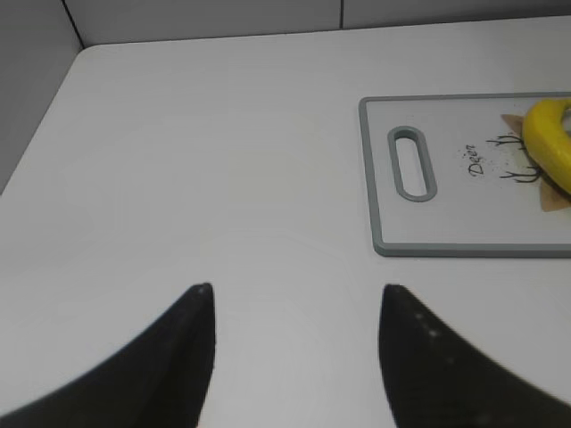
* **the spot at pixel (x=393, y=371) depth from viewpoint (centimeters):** 10.6
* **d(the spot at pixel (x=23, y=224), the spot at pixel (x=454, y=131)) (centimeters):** 46.8
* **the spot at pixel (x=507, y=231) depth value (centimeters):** 40.3
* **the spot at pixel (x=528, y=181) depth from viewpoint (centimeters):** 44.0
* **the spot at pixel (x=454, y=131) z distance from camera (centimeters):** 49.3
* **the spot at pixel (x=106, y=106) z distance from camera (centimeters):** 56.9
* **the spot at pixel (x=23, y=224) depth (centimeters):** 44.8
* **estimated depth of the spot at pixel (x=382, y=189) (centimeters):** 44.5
